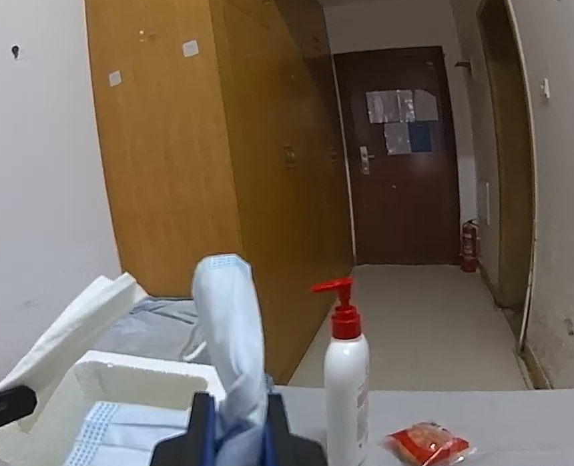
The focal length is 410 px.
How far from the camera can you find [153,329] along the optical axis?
1.389 meters

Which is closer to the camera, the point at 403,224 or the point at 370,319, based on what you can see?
the point at 370,319

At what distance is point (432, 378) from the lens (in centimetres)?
183.9

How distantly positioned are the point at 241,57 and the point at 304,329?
1450 millimetres

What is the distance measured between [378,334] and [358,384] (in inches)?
85.28

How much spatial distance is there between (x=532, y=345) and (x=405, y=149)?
2.298m

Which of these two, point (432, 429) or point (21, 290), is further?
point (21, 290)

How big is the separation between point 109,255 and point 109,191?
0.277 m

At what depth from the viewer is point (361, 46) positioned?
3.568m

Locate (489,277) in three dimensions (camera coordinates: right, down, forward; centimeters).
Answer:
(159.9, 28.6, 292.9)

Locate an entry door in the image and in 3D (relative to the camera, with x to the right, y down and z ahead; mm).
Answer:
(396,153), at (1021, -753, 3671)

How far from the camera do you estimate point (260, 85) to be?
1.775 meters

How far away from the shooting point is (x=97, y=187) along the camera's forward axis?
155.4cm

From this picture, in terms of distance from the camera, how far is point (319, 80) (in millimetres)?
3055

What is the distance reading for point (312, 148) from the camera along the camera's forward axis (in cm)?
261.6

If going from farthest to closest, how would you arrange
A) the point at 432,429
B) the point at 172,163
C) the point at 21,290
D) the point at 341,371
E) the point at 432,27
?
the point at 432,27 → the point at 172,163 → the point at 21,290 → the point at 432,429 → the point at 341,371

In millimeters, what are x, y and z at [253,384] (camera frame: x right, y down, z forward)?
(-9, 41, 105)

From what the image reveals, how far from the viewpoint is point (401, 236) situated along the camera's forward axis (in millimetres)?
3793
